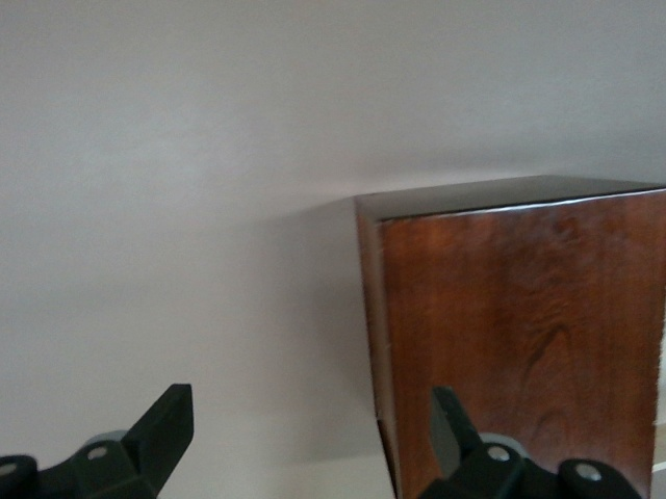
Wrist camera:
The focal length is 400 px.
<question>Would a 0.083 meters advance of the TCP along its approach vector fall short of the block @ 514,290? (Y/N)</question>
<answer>Y</answer>
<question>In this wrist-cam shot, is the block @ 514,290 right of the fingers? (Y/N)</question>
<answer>Y</answer>
